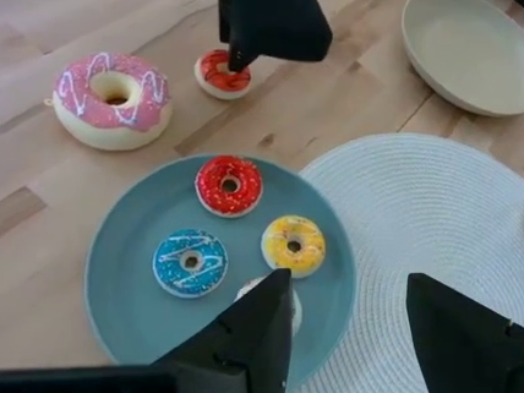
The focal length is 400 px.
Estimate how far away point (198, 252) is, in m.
0.29
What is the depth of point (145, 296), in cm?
27.8
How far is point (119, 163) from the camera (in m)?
0.32
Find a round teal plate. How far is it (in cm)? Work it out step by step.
Location: (134, 306)
Edge pixels: (94, 241), (357, 298)
Size in the image = sqrt((357 - 94)^2 + (298 - 241)^2) = 269 px
Actual size: about 19.8 cm
Depth = focal length * actual size / size in the image = 400 * 19.8 / 269 = 29.4 cm
